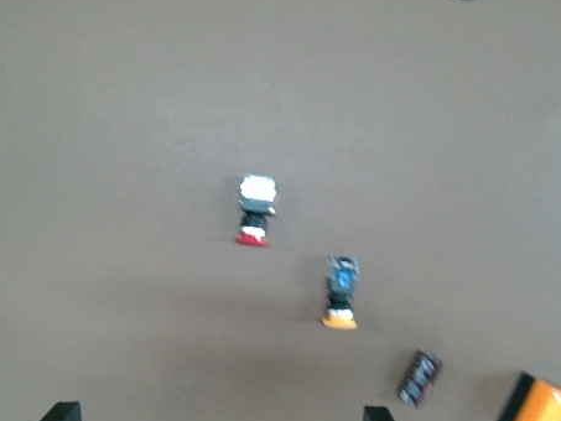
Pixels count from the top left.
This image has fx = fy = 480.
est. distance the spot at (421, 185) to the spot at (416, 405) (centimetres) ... 26.0
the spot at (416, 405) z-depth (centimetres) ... 55.5
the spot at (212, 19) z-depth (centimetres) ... 56.3
